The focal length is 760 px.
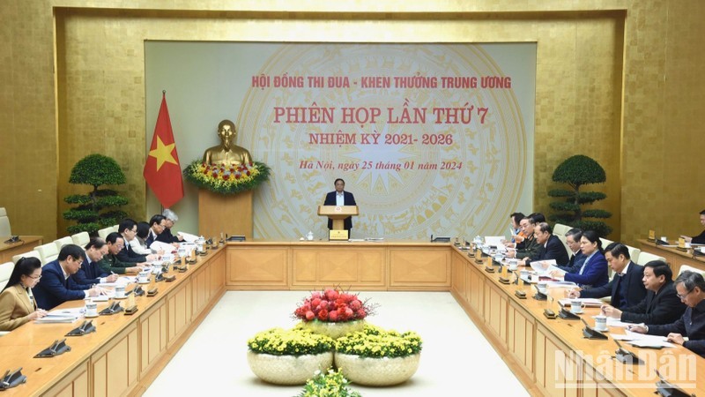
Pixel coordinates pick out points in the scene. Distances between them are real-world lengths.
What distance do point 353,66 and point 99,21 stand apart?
14.2 ft

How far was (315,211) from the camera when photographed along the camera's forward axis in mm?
12977

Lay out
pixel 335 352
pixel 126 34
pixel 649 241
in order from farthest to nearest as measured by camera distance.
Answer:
pixel 126 34 > pixel 649 241 > pixel 335 352

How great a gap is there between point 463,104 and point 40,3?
7.15m

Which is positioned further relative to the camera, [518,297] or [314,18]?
[314,18]

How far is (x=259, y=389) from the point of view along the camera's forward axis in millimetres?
5910

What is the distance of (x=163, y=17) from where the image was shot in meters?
12.7

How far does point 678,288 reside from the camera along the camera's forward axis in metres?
4.73

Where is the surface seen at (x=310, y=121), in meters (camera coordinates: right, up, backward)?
(-0.71, 1.31, -12.91)

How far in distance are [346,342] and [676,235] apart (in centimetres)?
847

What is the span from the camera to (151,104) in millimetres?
12812

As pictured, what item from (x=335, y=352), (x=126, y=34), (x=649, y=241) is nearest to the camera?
(x=335, y=352)

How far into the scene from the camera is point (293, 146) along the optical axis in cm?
1292

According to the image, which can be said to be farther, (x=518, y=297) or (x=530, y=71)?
(x=530, y=71)

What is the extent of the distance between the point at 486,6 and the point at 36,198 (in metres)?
8.04

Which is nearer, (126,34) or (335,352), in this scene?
(335,352)

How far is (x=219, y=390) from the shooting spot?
5.92m

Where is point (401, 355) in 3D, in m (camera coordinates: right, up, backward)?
(0.38, -1.21, -5.88)

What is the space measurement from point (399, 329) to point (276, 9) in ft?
21.3

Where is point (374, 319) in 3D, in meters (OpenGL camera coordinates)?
(0.26, -1.39, -8.71)

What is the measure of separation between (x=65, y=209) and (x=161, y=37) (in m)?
3.28

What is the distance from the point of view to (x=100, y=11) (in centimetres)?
1261

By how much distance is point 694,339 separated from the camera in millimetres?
4672
